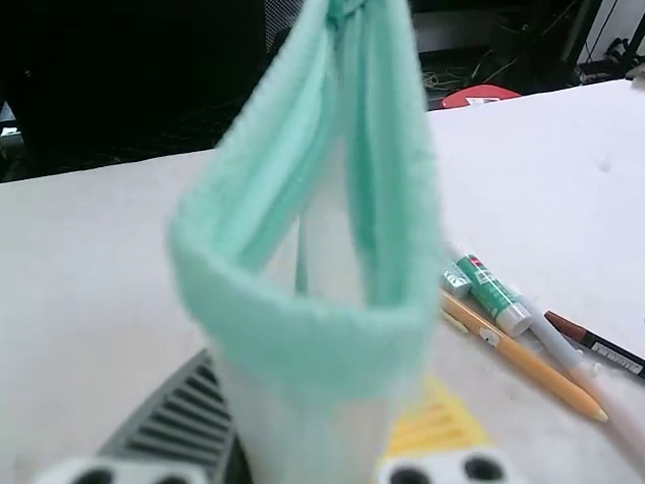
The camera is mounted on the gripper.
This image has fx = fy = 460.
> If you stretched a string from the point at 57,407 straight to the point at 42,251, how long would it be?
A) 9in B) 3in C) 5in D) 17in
C
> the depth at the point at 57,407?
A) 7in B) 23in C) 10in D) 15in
C
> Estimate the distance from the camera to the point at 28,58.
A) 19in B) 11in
A
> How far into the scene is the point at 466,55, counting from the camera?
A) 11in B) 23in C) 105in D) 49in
C
